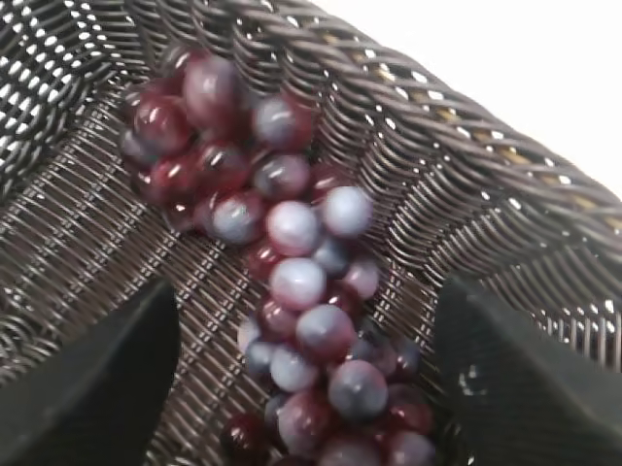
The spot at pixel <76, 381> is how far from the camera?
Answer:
7.5 centimeters
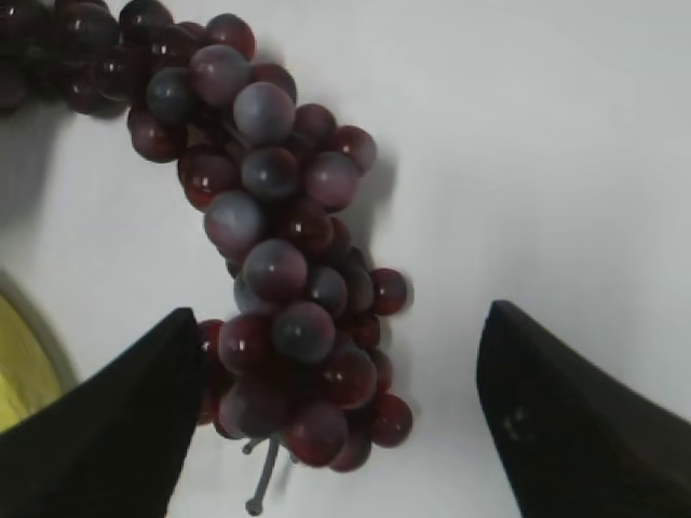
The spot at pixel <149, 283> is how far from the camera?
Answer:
20.7 centimeters
